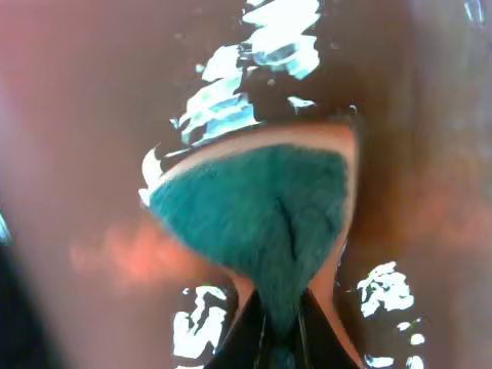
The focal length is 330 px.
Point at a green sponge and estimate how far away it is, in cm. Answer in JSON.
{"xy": [250, 208], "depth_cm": 8.7}
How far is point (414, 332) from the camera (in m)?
0.11
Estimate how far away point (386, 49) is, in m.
0.09
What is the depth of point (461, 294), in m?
0.11
